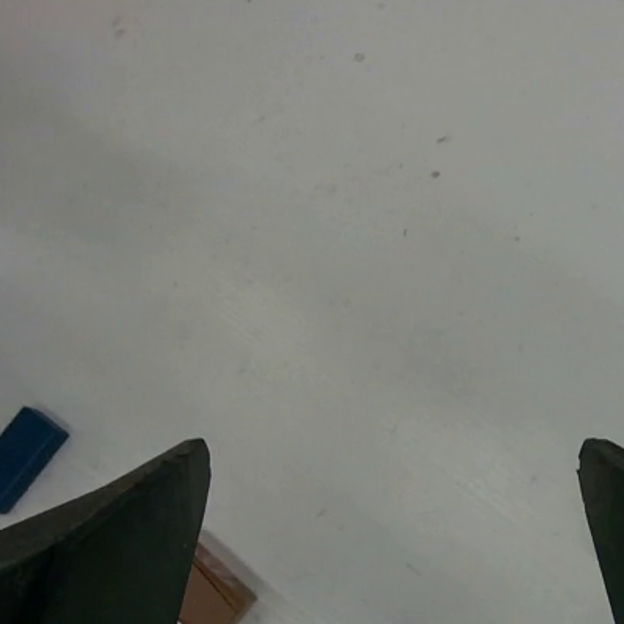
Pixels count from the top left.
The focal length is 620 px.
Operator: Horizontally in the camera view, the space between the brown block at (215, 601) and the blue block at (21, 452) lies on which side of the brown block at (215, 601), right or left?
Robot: left
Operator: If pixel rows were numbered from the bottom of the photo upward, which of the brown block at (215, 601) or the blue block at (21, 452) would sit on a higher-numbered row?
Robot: the blue block
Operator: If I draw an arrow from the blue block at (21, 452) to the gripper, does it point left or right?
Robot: right
